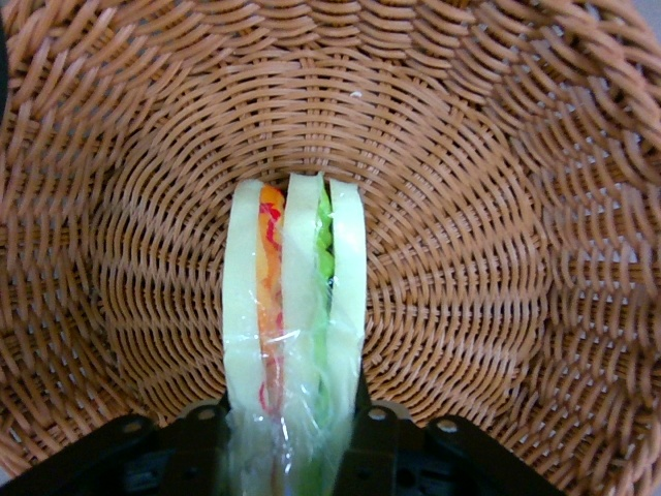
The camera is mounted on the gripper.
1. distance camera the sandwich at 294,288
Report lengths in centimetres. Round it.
14 centimetres.
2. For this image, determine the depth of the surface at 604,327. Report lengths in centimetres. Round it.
16 centimetres.
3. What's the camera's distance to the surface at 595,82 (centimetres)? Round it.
13 centimetres.
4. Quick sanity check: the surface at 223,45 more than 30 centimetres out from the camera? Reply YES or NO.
NO.
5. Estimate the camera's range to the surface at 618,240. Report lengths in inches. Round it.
6 inches.
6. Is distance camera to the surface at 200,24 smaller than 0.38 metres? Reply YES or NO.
YES.
